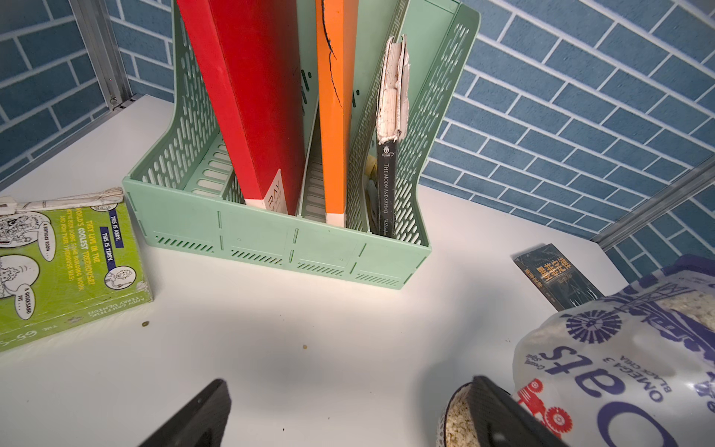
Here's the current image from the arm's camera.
Q1. For a straight-on approach to the small patterned white bowl seen at x=442, y=426, what lateral and vertical repositioning does the gripper need first?
1: right 8.0 cm / up 14.5 cm
2: left 8.0 cm / down 14.5 cm
3: left 8.0 cm / up 14.5 cm
4: right 8.0 cm / down 14.5 cm
A1. 4

Q2. What's the straight-line gap from fingertip to the green book seen at x=58, y=271?
1: 124.7 cm
2: 60.3 cm
3: 29.1 cm
4: 14.1 cm
A2. 3

Q3. how far do I still have to push forward to be even with the small patterned white bowl seen at x=442, y=426
1: 6.3 cm
2: 8.9 cm
A3. 1

